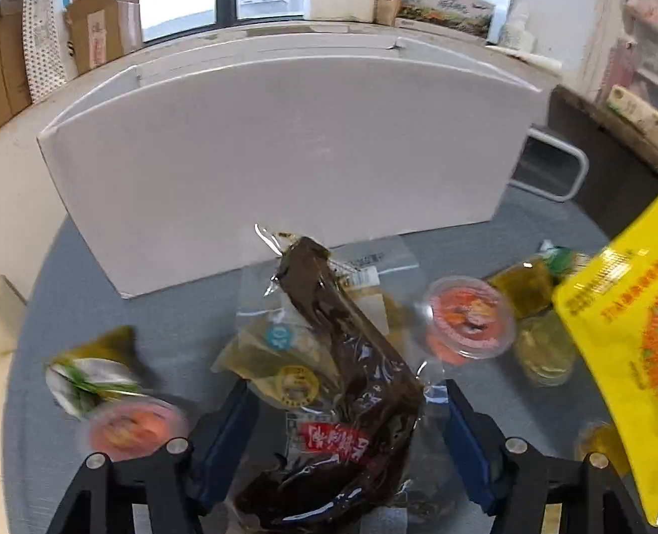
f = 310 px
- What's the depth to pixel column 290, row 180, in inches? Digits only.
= 6.0
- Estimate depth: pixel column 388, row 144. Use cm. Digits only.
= 15.2
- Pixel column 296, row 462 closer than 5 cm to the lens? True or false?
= False.
